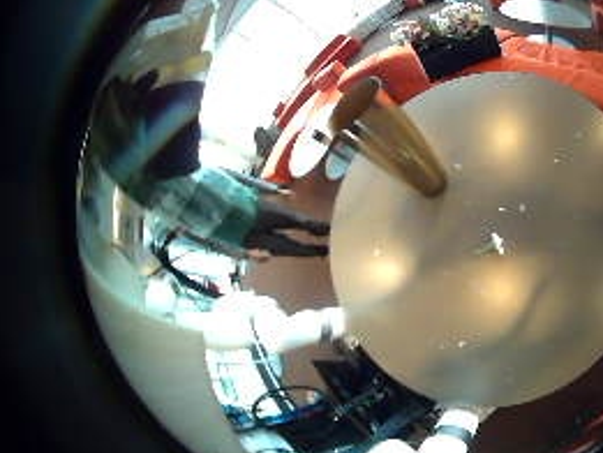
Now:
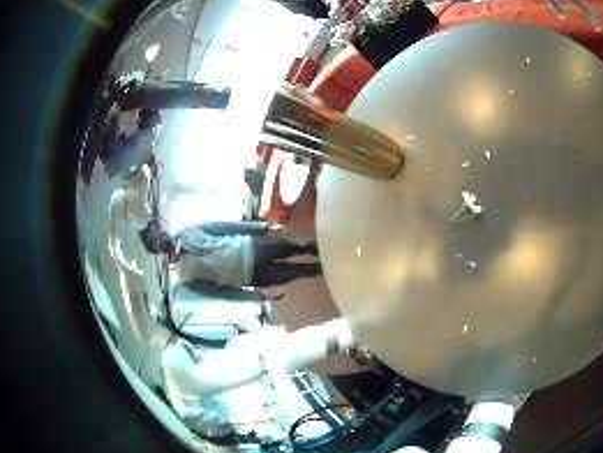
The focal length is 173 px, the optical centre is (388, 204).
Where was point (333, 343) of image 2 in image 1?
[327, 330]
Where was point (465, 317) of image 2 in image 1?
[463, 335]
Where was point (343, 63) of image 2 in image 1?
[392, 59]
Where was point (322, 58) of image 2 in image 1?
[365, 43]
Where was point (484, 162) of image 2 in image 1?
[516, 213]
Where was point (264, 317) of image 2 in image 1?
[236, 277]
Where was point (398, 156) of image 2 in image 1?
[441, 179]
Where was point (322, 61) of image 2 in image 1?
[365, 45]
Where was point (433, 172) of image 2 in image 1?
[470, 205]
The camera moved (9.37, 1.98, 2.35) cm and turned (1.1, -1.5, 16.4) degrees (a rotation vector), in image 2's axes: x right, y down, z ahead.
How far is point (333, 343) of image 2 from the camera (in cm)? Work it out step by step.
Same point in image 1: (327, 330)
Lens distortion: too large to triangulate
Depth by eye: about 38.0 cm
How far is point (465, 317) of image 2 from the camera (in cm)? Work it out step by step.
Same point in image 1: (463, 335)
Lens distortion: too large to triangulate
Depth by eye: about 24.7 cm
